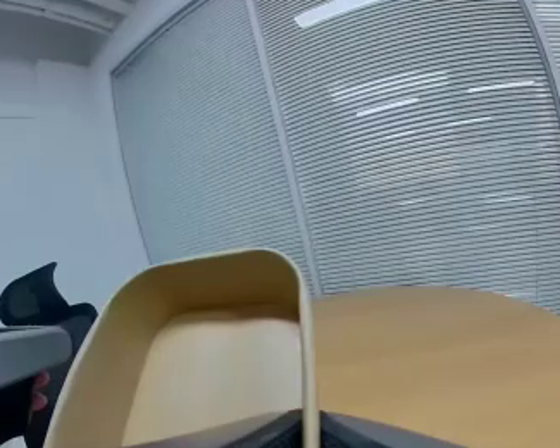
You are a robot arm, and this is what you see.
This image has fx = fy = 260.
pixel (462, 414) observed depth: 24 cm
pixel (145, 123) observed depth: 152 cm
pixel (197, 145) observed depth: 135 cm
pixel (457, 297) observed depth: 63 cm
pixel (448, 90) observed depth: 82 cm
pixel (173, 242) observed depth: 151 cm
